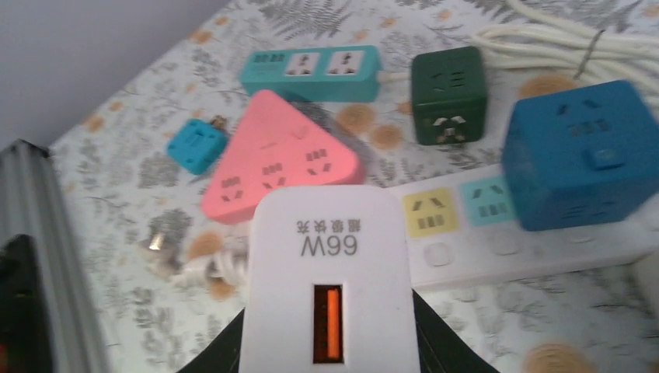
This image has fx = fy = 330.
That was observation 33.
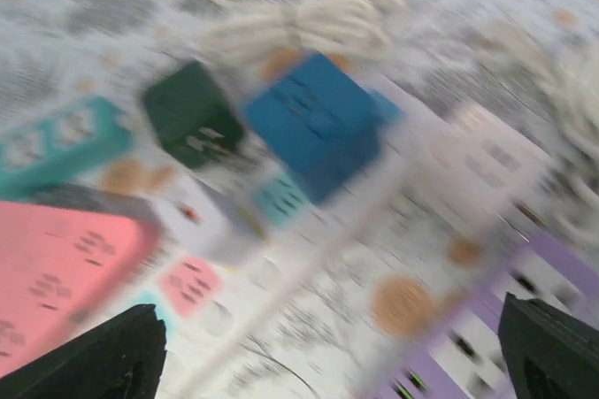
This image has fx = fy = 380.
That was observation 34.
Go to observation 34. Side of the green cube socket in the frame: left.
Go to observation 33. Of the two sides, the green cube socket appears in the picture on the right.
